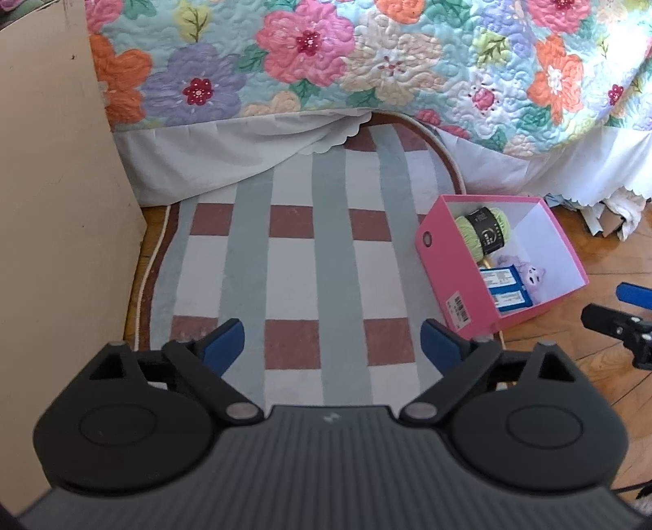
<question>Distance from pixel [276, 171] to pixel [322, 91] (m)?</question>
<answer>0.166m.</answer>
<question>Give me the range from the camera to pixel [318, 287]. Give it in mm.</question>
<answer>437mm.</answer>
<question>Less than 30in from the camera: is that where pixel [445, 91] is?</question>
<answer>Yes.</answer>
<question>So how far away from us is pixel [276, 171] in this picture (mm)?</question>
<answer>539mm.</answer>
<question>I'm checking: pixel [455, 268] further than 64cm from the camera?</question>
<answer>No.</answer>
